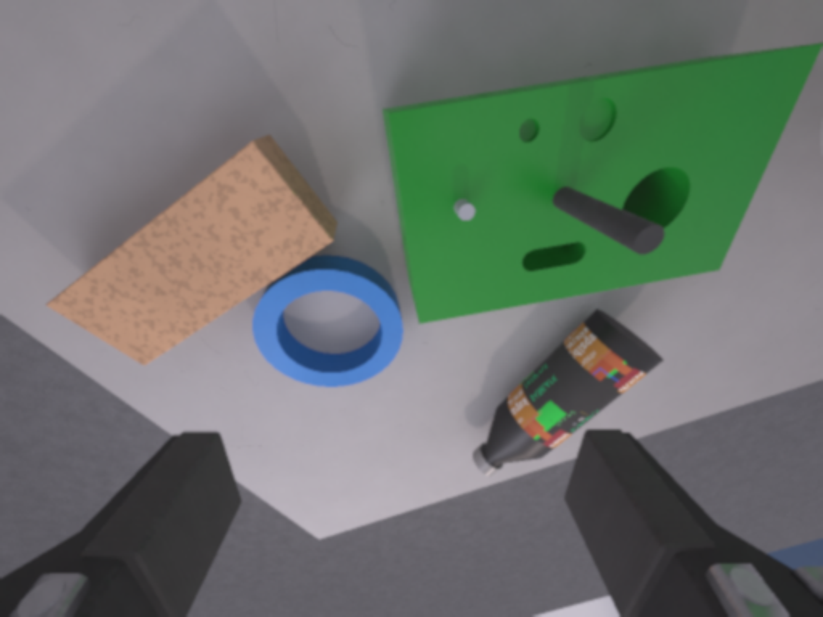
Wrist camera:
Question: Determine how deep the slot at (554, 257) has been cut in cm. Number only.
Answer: 2.0

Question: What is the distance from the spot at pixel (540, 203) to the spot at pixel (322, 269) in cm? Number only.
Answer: 13.5

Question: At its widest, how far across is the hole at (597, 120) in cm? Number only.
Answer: 1.8

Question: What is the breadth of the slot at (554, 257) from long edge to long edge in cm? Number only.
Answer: 1.4

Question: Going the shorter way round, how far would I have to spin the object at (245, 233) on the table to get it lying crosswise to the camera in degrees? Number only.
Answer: 31

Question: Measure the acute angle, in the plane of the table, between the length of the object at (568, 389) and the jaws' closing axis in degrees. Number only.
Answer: 59

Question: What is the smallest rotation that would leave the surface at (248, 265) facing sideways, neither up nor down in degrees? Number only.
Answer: 90

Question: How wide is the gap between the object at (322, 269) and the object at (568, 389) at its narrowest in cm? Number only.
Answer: 12.8

